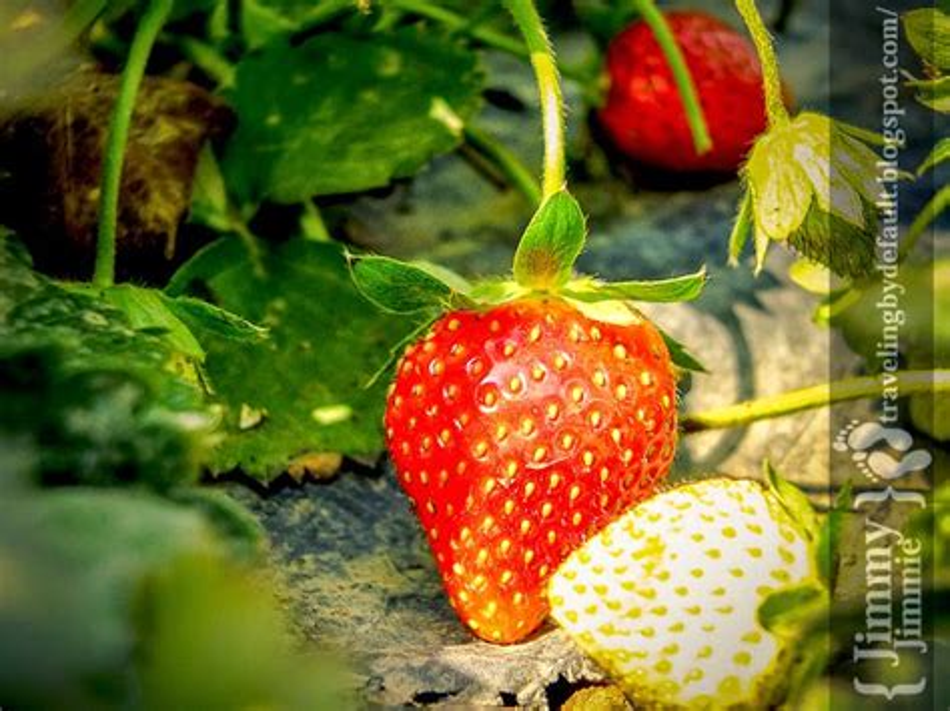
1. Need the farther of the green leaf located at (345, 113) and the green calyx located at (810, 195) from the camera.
The green leaf
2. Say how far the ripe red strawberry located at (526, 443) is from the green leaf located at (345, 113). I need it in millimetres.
~85 mm
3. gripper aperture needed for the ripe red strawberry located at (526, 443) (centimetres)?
~3.4 cm
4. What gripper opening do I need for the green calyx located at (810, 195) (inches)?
~0.8 in
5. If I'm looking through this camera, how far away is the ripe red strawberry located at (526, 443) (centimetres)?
~28.9 cm
